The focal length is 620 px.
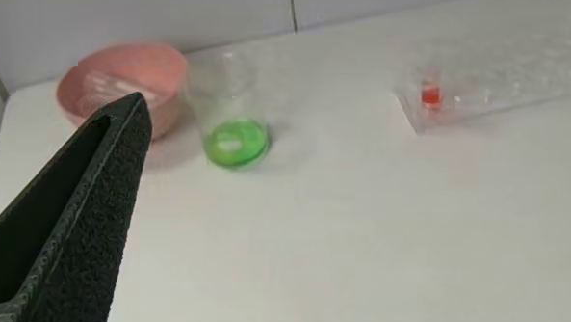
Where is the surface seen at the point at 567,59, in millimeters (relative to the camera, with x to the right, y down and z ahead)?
(354, -127, 742)

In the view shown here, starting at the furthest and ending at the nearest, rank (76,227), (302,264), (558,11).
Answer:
(558,11) → (302,264) → (76,227)

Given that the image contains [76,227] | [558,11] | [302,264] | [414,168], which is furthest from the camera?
[558,11]

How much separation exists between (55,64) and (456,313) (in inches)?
24.36

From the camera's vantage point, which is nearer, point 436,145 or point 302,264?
point 302,264

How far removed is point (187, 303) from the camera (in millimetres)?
596

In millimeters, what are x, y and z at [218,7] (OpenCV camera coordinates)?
(-88, -207, 839)

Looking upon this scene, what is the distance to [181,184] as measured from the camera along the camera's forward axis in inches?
27.51

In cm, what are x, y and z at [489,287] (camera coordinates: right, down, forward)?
(18.7, 11.6, 55.7)

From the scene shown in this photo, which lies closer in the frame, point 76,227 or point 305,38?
point 76,227

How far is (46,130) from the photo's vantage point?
792 mm

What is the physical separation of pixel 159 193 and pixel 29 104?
10.35 inches

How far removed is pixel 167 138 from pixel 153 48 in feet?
0.385

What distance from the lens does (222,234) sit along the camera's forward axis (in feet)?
2.117

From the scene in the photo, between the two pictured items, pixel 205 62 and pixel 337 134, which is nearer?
pixel 337 134

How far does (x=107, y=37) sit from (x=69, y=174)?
2.585 feet

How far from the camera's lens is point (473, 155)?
66.7 centimetres

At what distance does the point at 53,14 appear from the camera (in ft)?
2.652

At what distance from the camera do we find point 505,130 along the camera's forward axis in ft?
2.246

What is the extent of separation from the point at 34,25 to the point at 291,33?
33.3 cm

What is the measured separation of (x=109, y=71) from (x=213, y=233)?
26.4 cm

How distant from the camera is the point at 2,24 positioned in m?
0.807

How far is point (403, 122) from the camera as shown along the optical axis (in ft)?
2.351
